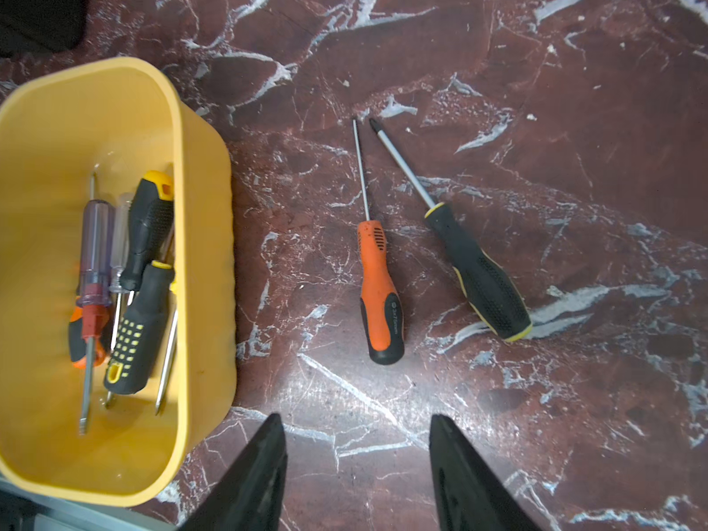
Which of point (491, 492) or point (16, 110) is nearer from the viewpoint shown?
point (491, 492)

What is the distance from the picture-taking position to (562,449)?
0.580 ft

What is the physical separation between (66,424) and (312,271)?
0.21 metres

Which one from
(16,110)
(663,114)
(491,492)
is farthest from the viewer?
(16,110)

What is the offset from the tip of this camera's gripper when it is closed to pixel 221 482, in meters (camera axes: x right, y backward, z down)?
(-0.031, 0.027, -0.003)

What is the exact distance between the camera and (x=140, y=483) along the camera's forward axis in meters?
0.17

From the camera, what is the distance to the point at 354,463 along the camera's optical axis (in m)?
0.21

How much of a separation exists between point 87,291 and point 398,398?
24.7 centimetres

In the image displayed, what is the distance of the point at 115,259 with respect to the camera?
243 mm

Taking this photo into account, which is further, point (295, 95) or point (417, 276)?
point (295, 95)

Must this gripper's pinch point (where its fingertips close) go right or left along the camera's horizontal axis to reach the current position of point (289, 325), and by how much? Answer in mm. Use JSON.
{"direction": "left", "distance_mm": 48}

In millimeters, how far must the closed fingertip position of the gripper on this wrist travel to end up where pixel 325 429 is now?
131

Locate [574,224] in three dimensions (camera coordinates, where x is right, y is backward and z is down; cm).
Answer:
(13.2, -17.8, -2.3)

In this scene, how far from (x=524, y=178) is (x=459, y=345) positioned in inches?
4.14

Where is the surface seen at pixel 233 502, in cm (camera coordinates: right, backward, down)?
(-2.5, -6.3, 4.6)

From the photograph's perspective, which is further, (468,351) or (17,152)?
(17,152)

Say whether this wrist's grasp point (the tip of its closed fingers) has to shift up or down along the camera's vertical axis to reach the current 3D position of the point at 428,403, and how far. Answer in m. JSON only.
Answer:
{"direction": "down", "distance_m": 0.034}

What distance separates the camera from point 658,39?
16.9 centimetres

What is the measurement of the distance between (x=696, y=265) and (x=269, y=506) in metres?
0.23

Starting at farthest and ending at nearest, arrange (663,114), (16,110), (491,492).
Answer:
(16,110) → (663,114) → (491,492)

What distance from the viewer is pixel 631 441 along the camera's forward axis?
16.9 centimetres

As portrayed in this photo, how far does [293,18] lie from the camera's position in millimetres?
224

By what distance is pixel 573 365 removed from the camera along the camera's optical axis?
17.6 centimetres

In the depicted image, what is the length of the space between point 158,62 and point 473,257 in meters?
0.30

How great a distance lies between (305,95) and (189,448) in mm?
226

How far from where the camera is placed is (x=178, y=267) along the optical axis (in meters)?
0.16

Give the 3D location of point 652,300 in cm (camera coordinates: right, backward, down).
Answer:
(16.8, -16.8, 1.8)
